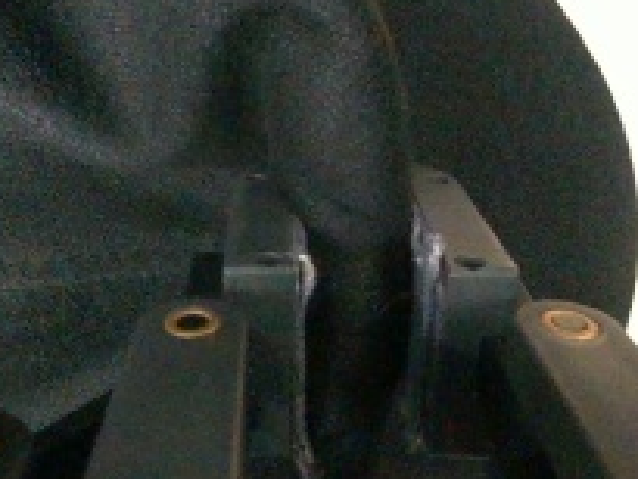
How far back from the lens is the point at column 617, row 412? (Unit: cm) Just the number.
6.5
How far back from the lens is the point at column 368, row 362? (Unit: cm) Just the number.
9.7
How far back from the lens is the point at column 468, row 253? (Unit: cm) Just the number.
8.5
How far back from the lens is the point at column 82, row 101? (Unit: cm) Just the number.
12.1
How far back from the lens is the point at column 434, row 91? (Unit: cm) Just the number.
14.3
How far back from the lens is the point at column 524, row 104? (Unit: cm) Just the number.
15.1
